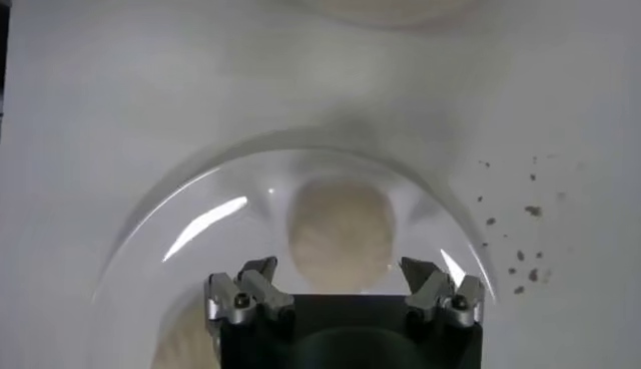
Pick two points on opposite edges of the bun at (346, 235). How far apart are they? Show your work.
Real size ~ 8.7 cm
Endpoints: (287, 235), (395, 235)
Size in the image = 395 - 287 = 108 px
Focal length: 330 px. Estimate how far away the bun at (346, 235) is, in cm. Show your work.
Distance = focal length * real size / size in the image = 330 * 8.7 / 108 = 26.6 cm
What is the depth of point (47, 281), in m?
0.251
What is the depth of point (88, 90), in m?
0.263
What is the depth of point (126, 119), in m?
0.264
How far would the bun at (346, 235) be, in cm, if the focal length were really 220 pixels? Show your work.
Distance = focal length * real size / size in the image = 220 * 8.7 / 108 = 17.7 cm
